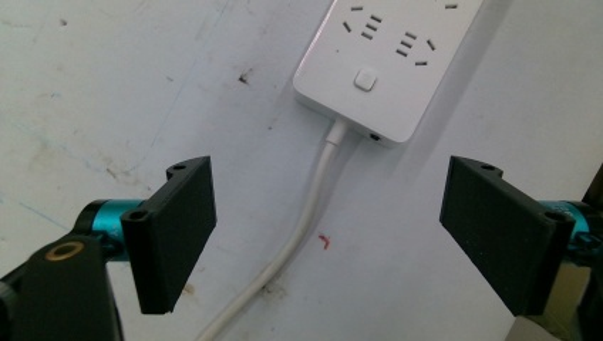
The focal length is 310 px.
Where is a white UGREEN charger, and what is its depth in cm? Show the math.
Position in the image: (377, 58)
Edges: (326, 17), (442, 78)
Span in the image = √((442 - 326)² + (78 - 17)²) = 131 px
Real span ≈ 8.5 cm
Depth = focal length · real span / span in the image = 310 · 8.5 / 131 = 20.1 cm
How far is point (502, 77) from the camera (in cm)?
22.3
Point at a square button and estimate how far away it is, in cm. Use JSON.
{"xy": [364, 80], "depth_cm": 20.0}
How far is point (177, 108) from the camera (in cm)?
23.8
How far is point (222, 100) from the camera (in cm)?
23.6
